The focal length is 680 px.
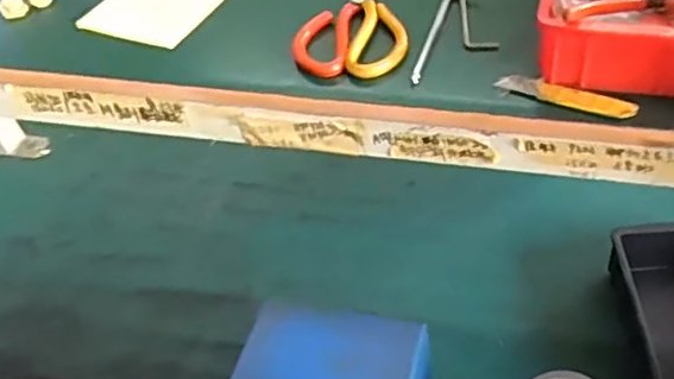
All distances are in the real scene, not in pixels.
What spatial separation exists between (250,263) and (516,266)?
383 millimetres

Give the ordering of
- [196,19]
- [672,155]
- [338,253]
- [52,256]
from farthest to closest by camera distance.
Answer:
1. [52,256]
2. [338,253]
3. [196,19]
4. [672,155]

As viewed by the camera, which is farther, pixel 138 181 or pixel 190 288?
pixel 138 181

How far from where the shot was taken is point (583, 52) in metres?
0.475

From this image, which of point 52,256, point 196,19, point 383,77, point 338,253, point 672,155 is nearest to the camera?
point 672,155

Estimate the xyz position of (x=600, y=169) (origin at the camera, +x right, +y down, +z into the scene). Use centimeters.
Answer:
(20.1, -1.6, 49.4)

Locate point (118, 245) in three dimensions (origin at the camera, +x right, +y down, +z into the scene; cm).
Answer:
(-32.1, 8.7, 109.1)

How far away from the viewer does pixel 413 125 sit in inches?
20.68

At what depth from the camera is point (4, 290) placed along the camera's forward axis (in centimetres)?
105.0

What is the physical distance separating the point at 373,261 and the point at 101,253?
0.416 metres

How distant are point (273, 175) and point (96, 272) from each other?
0.973 ft

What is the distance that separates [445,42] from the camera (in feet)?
1.836

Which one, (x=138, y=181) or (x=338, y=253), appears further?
(x=138, y=181)

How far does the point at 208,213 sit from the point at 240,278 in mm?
145

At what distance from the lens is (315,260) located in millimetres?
977

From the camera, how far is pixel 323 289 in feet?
3.182

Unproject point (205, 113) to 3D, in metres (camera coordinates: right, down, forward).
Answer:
(-0.104, -0.061, 0.584)

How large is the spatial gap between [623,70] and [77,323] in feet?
2.669

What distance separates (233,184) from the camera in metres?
1.147

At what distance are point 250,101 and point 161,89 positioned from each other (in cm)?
8.0

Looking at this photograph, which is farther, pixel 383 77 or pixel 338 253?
pixel 338 253

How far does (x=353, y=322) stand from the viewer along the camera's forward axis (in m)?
0.516

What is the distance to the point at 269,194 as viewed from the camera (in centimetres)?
109.8
